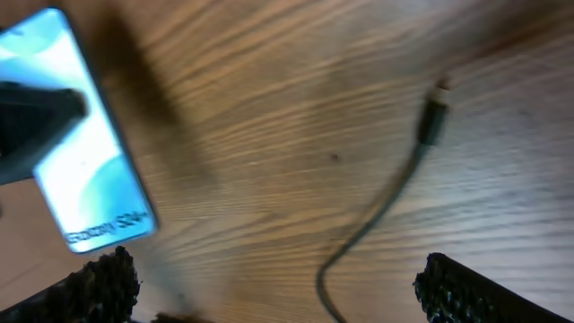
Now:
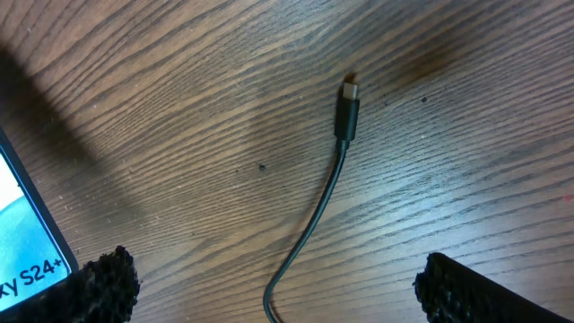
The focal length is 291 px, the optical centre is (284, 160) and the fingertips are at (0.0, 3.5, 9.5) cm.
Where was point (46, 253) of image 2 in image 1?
[135, 204]
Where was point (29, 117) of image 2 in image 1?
[135, 86]
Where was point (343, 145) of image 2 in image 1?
[422, 148]
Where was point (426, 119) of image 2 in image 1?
[522, 134]
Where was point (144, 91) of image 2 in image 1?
[232, 73]
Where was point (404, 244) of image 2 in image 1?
[470, 254]
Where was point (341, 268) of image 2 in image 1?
[396, 264]
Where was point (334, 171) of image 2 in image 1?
[408, 173]
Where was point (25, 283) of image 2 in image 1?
[120, 226]
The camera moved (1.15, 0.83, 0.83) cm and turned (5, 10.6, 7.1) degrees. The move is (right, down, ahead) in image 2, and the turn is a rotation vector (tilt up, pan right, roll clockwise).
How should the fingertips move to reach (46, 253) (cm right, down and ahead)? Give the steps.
Same point in image 1: (135, 204)
Lens distortion: small, but the parallax is too slight for a reliable depth
Estimated depth ≈ 17.3 cm
Right of the camera ≈ -14.3 cm
Down from the camera ≈ 5.6 cm
Offset = (right, down, depth) − fingertips = (-14.3, 5.6, 17.3) − (0.0, 3.5, 9.5) = (-14.3, 2.1, 7.8) cm
If I closed now, would that point be between the fingertips? no
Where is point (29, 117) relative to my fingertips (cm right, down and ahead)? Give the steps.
Same point in image 1: (135, 86)
Lens distortion: small, but the parallax is too slight for a reliable depth
Estimated depth ≈ 21.6 cm
Right of the camera ≈ -19.2 cm
Down from the camera ≈ -3.2 cm
Offset = (right, down, depth) − fingertips = (-19.2, -3.2, 21.6) − (0.0, 3.5, 9.5) = (-19.2, -6.7, 12.1) cm
If I closed now, would that point be between the fingertips? no
